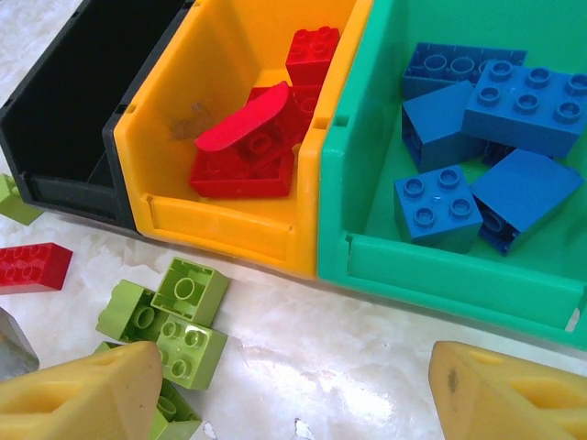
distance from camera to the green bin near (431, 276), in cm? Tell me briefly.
The depth is 15.5 cm.
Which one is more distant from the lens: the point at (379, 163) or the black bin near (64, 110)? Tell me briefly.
Looks like the black bin near (64, 110).
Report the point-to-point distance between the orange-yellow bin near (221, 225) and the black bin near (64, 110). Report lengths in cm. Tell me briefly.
They're about 18.6 cm apart.
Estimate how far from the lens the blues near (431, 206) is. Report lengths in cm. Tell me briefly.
Roughly 16.7 cm.
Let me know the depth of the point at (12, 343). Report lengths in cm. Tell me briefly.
The camera is 12.7 cm from the point at (12, 343).
